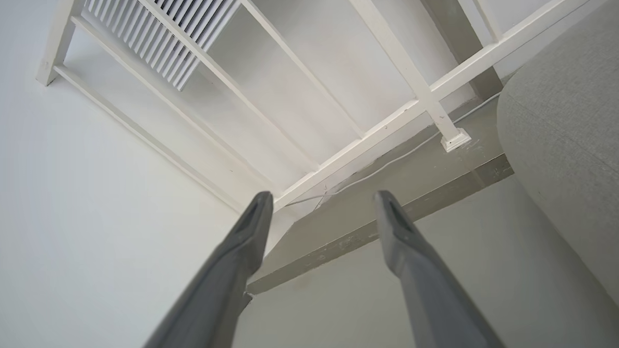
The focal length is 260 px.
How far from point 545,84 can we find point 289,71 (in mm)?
796

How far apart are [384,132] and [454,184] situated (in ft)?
0.783

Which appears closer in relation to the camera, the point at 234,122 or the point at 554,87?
the point at 554,87

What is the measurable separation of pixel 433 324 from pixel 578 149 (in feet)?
0.991

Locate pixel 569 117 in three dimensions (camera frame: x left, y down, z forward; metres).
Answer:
(-0.275, -0.060, 0.255)

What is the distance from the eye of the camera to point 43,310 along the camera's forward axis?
2.536ft

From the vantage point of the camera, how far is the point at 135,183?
36.46 inches

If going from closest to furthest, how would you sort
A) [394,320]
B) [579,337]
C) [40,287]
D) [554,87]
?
[554,87]
[579,337]
[394,320]
[40,287]

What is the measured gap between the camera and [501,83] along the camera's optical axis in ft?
2.608

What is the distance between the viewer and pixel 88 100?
86.9 centimetres

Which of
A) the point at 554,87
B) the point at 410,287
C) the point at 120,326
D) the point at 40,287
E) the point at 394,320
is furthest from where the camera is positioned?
the point at 120,326

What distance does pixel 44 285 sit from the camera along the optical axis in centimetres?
79.7

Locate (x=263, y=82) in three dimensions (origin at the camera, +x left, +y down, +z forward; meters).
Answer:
(0.176, -0.355, 0.991)

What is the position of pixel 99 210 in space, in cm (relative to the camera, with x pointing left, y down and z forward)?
(73.7, 12.7, 88.2)

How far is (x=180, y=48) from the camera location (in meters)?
0.791

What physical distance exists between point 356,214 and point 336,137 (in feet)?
1.184

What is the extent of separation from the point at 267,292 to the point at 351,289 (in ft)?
1.520

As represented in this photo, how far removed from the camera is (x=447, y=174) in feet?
2.256

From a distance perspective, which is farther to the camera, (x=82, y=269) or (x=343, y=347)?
(x=82, y=269)

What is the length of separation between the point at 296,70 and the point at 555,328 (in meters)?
0.959

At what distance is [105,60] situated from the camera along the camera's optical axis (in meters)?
0.867

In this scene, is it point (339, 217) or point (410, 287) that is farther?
point (339, 217)

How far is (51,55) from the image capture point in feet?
2.549
